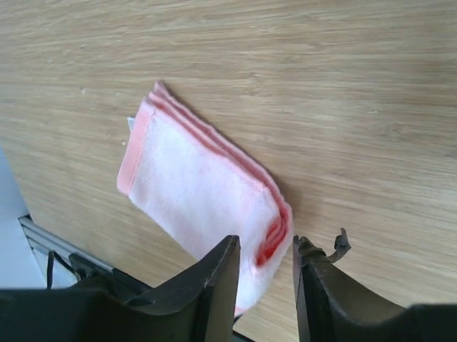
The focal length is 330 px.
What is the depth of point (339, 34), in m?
0.190
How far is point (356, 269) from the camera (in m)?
0.253
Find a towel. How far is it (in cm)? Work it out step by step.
Position in the image: (203, 189)
Endpoints: (135, 118), (276, 270)
Size in pixels = sqrt((276 - 135)^2 + (270 - 118)^2) = 207 px
Real size ≈ 18.3 cm
Distance from the camera = focal length * real size / size in pixels = 330 * 18.3 / 207 = 29.2 cm
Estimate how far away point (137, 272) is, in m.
0.474
